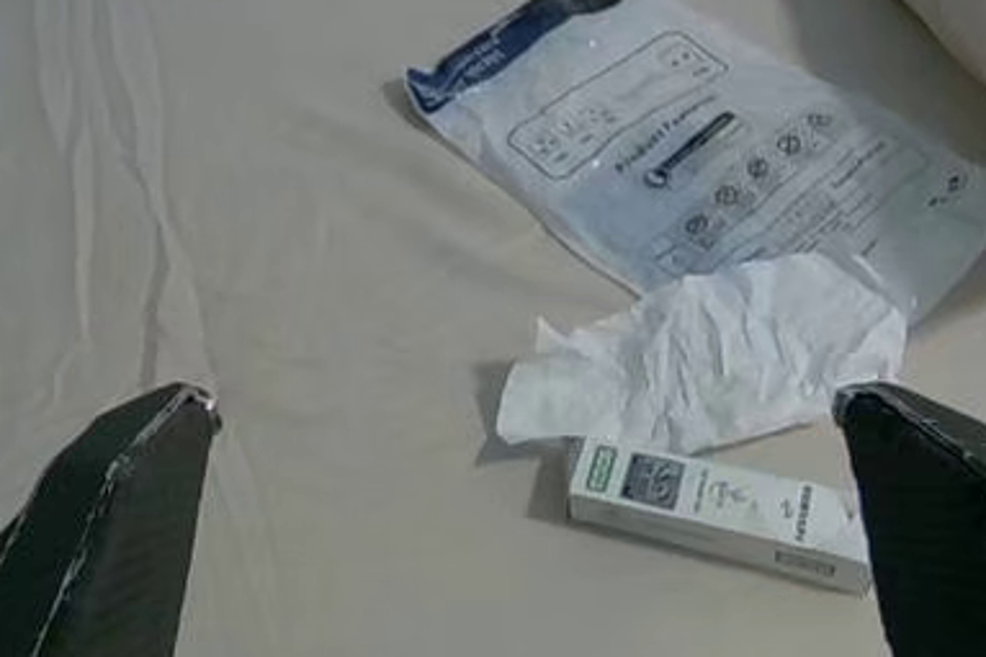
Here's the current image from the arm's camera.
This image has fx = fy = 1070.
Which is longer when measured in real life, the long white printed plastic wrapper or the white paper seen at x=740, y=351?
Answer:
The long white printed plastic wrapper
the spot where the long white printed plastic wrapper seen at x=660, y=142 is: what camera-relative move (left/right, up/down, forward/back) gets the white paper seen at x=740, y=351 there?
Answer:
Left by 1.8 cm; up by 11.7 cm; forward by 10.5 cm
